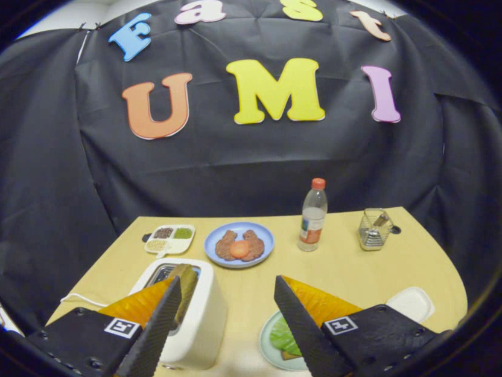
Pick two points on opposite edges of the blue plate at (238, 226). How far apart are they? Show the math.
Physical span ≈ 20.6 cm
Edge pixels: (204, 244), (273, 244)
Span in pixels = 273 − 204 = 69 px
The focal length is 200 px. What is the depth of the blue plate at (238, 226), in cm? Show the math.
Depth = focal length × physical span / span in pixels = 200 × 20.6 / 69 = 59.7 cm
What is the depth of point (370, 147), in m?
0.649
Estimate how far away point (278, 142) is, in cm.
72.1
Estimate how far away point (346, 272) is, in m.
0.400
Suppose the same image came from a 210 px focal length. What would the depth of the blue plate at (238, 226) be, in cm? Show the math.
Depth = focal length × physical span / span in pixels = 210 × 20.6 / 69 = 62.7 cm
